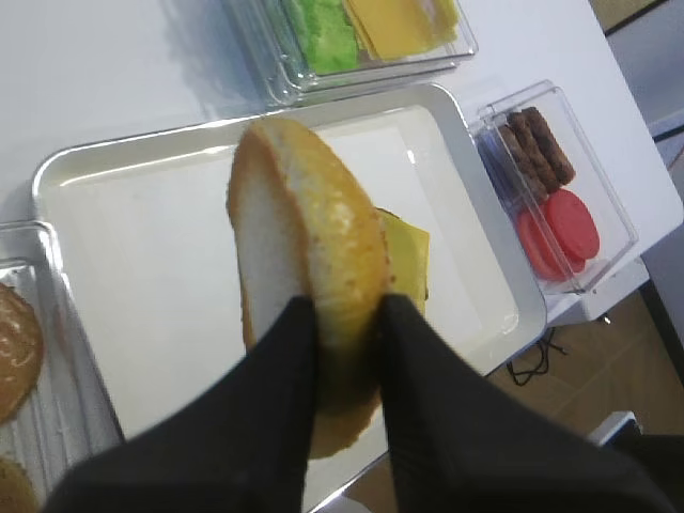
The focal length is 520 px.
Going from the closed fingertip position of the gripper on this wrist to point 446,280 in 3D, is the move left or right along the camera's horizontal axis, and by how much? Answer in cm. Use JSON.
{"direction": "right", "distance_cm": 8.8}

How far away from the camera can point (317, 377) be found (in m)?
0.111

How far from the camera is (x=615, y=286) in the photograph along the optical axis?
1.359 m

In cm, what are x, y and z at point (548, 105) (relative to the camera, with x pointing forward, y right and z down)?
(53.7, 20.9, -12.9)

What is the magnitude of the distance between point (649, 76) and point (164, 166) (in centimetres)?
150.4

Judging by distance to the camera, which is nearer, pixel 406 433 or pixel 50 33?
pixel 406 433

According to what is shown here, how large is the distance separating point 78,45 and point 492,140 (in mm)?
339

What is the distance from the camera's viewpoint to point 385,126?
46.5 cm

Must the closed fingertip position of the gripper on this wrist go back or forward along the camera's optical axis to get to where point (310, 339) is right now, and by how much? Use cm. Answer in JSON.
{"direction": "back", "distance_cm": 2.2}

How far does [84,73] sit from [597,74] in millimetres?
617

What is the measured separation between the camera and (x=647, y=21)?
55.58 inches

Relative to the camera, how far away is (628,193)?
65.4 cm

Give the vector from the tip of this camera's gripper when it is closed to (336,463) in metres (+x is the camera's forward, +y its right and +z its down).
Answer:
(0.232, -0.006, 0.127)

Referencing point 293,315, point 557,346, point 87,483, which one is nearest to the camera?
point 87,483

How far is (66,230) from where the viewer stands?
1.009ft

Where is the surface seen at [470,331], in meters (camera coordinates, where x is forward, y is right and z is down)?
(0.456, 0.110, 0.087)

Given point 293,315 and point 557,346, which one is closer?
point 293,315

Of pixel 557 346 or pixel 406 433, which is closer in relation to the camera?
pixel 406 433

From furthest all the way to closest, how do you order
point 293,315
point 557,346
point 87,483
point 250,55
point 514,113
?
point 557,346 → point 514,113 → point 250,55 → point 293,315 → point 87,483

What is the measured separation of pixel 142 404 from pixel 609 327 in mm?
1731

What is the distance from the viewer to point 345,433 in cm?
11.9

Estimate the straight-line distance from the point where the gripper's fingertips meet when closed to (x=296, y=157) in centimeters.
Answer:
4.7

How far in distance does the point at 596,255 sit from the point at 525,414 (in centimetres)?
52.7

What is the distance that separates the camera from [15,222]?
290 mm

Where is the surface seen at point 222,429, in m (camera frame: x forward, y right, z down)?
(0.065, -0.015, 0.025)

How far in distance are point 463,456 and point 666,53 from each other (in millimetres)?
1705

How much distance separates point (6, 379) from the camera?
0.255m
